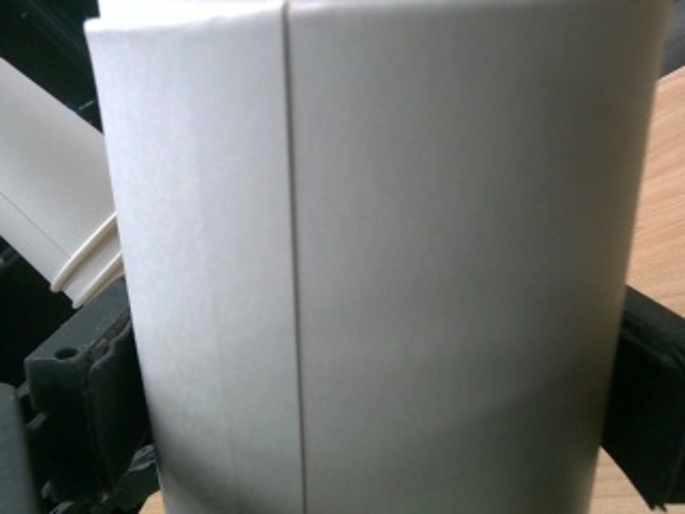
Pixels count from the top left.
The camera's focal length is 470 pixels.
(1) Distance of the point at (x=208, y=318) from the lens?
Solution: 2.3 in
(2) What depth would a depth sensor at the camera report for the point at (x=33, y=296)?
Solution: 49.1 in
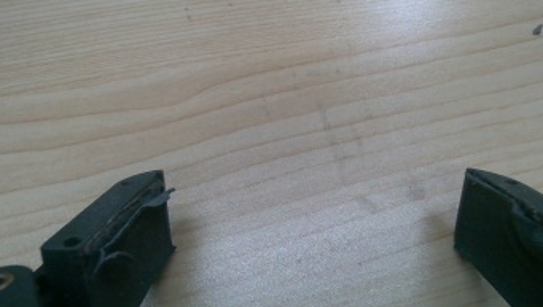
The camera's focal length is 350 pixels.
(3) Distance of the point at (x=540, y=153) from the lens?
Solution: 4.6 in
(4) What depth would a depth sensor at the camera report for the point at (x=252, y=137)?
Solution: 4.8 in
